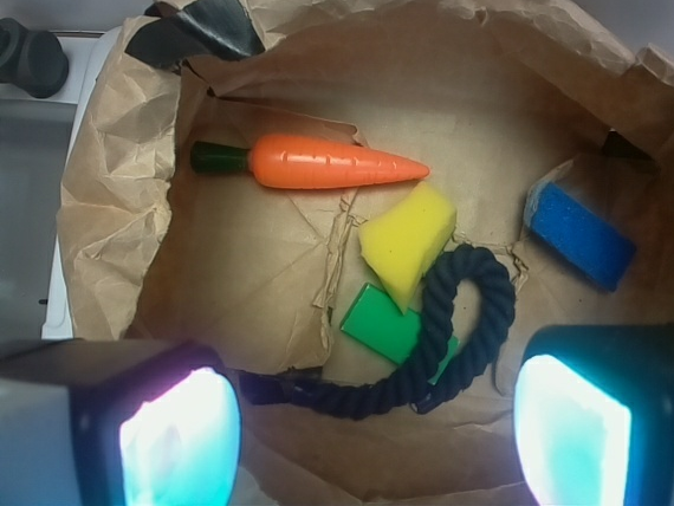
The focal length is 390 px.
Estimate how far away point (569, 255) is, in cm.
20.4
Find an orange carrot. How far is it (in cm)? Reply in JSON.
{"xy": [325, 163], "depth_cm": 20.9}
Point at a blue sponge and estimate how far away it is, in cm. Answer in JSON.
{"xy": [579, 234], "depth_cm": 20.3}
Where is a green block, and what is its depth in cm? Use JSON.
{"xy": [384, 323], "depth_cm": 21.2}
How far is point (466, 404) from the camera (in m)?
0.22
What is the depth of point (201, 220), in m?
0.23
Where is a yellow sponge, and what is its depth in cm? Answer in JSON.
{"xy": [408, 240], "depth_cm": 19.9}
